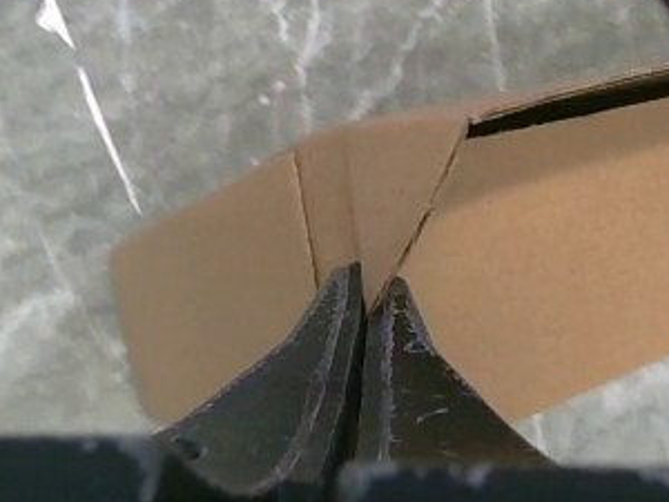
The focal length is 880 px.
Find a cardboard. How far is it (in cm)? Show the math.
Location: (576, 233)
Edge pixels: (606, 81), (660, 355)
Apparent size = √((660 − 606)² + (355 − 81)²) = 279 px
Real size ≈ 6.3 cm
Depth = focal length × real size ÷ apparent size = 880 × 6.3 ÷ 279 = 19.9 cm
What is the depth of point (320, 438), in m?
0.079
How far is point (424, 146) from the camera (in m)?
0.137
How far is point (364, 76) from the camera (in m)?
0.407
